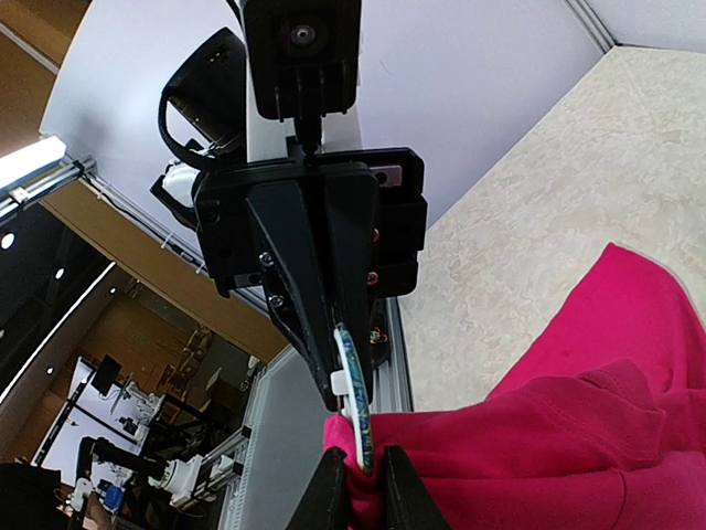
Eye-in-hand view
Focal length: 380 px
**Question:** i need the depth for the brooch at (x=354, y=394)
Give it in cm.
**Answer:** 8.7

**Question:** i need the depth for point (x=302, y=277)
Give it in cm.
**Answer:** 11.2

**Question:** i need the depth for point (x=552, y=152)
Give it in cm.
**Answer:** 56.9

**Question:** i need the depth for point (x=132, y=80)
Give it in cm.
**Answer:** 64.1

